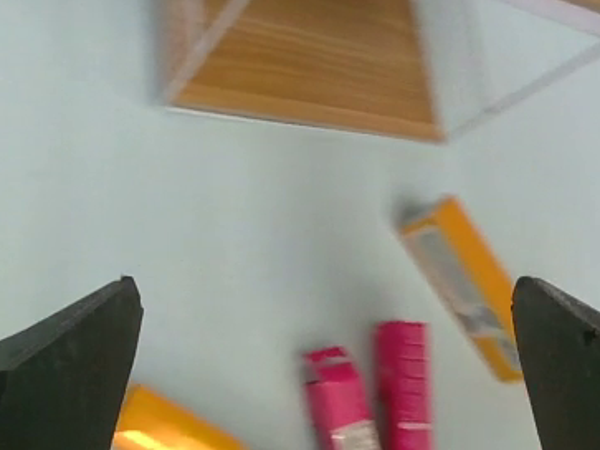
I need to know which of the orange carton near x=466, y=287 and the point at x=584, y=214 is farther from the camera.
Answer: That's the point at x=584, y=214.
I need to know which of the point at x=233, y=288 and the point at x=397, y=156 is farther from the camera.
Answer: That's the point at x=397, y=156.
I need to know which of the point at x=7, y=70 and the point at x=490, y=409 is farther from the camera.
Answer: That's the point at x=490, y=409.
